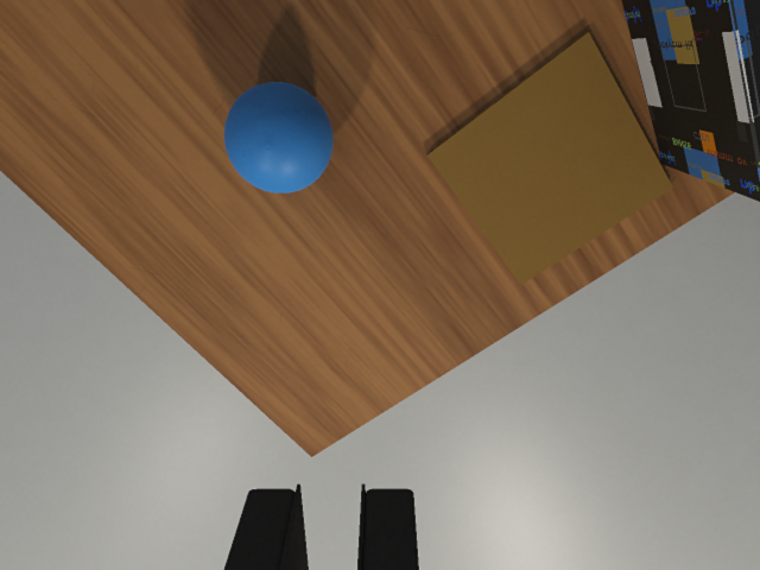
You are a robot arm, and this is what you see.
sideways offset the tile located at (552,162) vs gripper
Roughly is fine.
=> 3 inches to the right
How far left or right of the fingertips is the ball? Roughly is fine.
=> 1 inch to the left
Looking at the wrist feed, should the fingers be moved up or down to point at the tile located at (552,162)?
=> Up
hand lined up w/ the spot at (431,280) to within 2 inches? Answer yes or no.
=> Yes
